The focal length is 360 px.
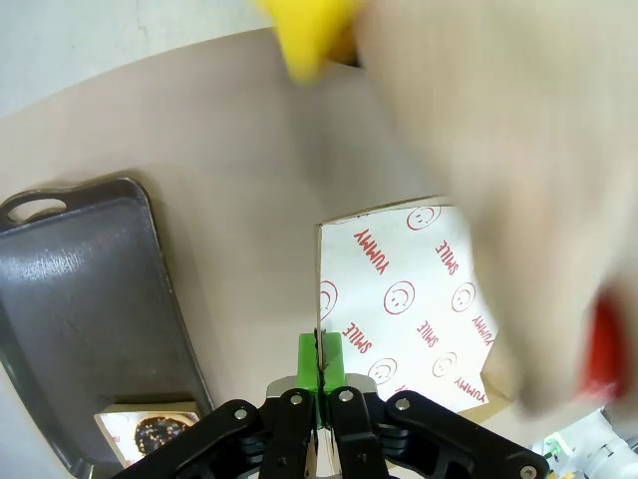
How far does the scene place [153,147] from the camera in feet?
0.969

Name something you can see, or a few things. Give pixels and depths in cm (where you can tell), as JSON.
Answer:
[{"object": "paper-lined box", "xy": [399, 289], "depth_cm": 15.0}, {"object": "chocolate donut", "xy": [161, 435]}, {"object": "red donut", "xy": [605, 344]}]

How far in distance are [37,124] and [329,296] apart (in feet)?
1.157

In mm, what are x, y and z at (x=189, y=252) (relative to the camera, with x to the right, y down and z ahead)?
(-119, 8, 321)

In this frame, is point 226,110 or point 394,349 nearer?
point 394,349

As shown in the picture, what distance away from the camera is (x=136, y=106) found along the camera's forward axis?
0.934 feet

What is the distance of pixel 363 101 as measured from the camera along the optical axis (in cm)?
30.1

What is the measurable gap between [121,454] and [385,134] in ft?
1.519

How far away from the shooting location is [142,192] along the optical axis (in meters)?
0.278

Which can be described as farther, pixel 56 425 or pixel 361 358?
pixel 56 425

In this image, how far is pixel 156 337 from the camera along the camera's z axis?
0.336m

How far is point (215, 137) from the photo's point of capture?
299 millimetres

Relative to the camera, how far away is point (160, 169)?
0.987ft

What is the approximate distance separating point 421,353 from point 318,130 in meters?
0.213

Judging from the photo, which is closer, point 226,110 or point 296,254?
point 226,110

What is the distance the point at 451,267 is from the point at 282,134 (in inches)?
8.02

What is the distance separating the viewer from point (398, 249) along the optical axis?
145 millimetres

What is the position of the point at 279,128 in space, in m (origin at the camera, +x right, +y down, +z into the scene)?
(-0.034, -0.100, 0.301)
